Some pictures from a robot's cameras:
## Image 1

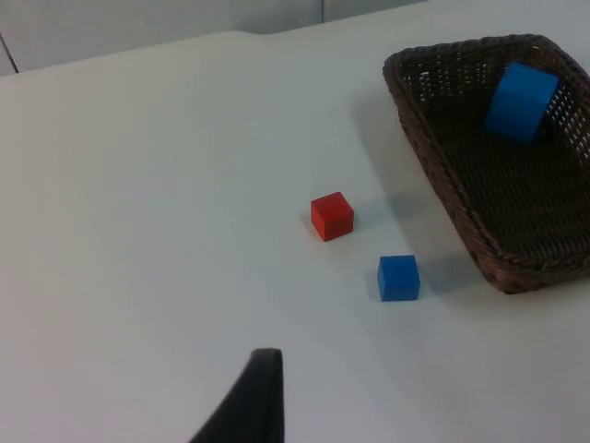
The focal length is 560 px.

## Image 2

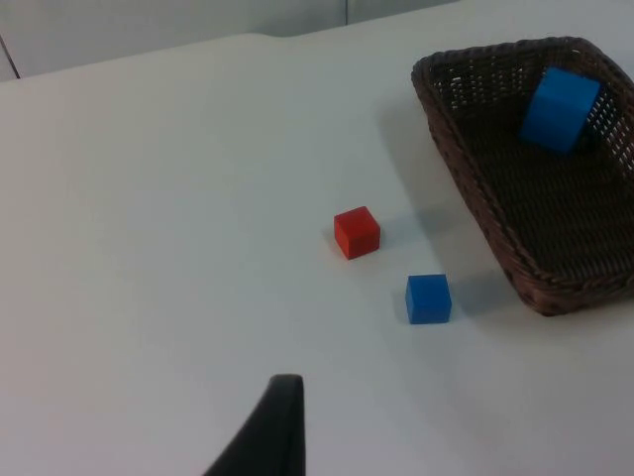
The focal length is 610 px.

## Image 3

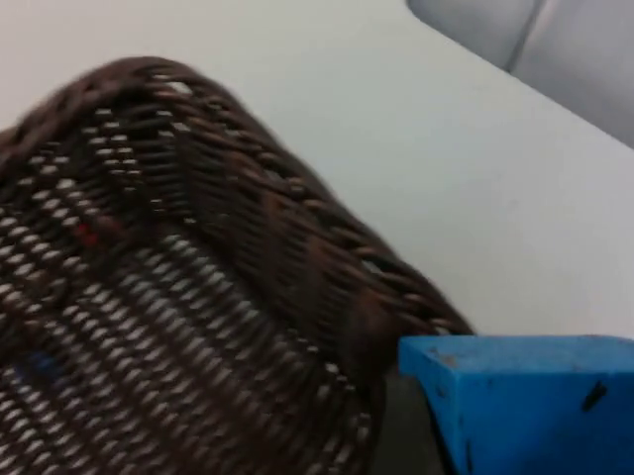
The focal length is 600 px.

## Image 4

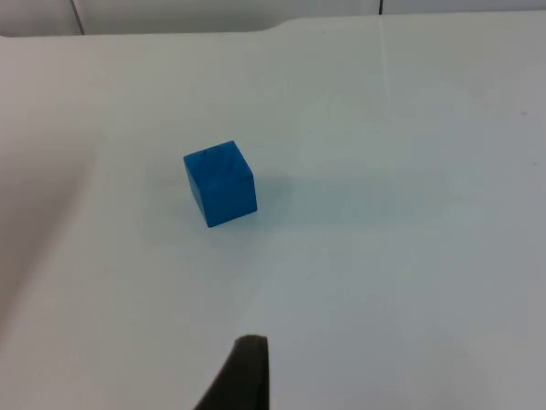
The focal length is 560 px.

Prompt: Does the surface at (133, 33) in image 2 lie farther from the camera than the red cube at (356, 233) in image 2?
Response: Yes

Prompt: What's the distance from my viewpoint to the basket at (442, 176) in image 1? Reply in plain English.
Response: The basket at (442, 176) in image 1 sits 18.5 inches from the camera.

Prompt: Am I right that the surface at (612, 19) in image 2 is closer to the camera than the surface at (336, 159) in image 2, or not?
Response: No

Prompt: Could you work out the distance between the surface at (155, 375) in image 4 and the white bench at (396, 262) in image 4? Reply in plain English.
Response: distance from the surface at (155, 375) in image 4 to the white bench at (396, 262) in image 4 is roughly 8.4 inches

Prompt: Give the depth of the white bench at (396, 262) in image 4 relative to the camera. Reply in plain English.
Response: The white bench at (396, 262) in image 4 has a depth from the camera of 18.5 inches.

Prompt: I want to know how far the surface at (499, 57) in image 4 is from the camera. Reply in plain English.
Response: The picture puts the surface at (499, 57) in image 4 at a depth of 26.0 inches.

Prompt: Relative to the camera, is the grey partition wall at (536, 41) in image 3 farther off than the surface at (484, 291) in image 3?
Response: Yes

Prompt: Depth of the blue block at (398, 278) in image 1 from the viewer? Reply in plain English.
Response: The estimated depth of the blue block at (398, 278) in image 1 from the camera is 17.8 inches.

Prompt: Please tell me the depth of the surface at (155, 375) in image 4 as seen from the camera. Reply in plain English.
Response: From where the picture was taken, the surface at (155, 375) in image 4 is about 16.3 inches away.

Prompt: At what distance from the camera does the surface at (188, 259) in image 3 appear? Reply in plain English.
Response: The surface at (188, 259) in image 3 appears at a camera distance of 17.1 inches.

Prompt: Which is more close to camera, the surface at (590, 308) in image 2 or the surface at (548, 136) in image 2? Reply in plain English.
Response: The surface at (590, 308) in image 2 and the surface at (548, 136) in image 2 differ in depth, and the closer of them is the surface at (590, 308) in image 2.

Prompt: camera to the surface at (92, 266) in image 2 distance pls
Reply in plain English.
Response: Along the camera's viewing axis, the surface at (92, 266) in image 2 is 20.1 inches out.

